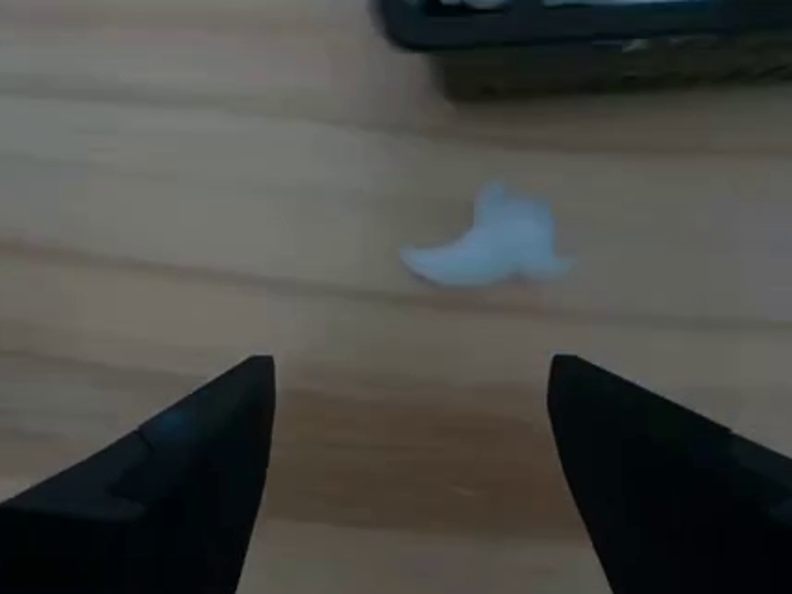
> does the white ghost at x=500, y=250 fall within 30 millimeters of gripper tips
Nope.
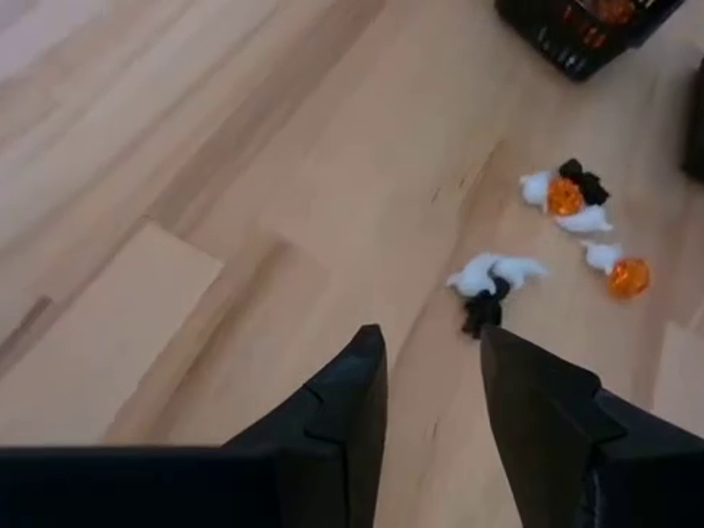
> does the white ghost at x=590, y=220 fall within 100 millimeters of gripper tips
Nope.
